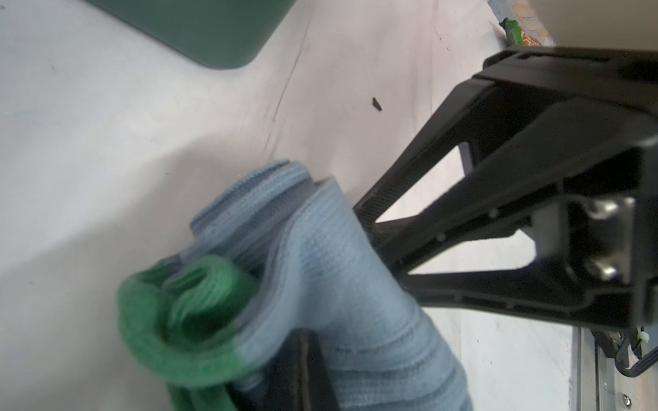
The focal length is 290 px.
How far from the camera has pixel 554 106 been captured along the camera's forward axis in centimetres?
8.5

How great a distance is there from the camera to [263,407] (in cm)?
6.7

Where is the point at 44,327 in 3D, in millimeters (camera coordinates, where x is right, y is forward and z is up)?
(-79, 74, -32)

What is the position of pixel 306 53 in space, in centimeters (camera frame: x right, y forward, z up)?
(-1.5, 17.1, 8.8)

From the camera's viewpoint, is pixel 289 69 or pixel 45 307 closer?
pixel 45 307

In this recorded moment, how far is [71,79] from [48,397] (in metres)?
0.09

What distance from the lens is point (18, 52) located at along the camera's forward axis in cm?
8.2

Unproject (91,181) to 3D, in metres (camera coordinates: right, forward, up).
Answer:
(-0.078, 0.087, 0.007)

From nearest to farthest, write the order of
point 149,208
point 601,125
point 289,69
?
point 601,125 < point 149,208 < point 289,69

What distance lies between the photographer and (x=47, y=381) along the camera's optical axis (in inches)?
2.89

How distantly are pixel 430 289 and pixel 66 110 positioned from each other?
0.442 feet

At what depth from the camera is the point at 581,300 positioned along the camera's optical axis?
95mm

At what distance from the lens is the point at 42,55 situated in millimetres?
86

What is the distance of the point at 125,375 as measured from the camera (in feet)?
0.28

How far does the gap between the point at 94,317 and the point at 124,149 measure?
52mm

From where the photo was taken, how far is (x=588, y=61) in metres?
0.10

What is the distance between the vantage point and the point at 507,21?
0.45m

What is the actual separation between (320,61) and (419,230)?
0.429 ft

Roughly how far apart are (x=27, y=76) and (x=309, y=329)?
119mm

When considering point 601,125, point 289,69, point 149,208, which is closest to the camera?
point 601,125

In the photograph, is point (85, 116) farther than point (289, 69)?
No

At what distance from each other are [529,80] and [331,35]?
0.13m

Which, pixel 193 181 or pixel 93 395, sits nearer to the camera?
pixel 93 395
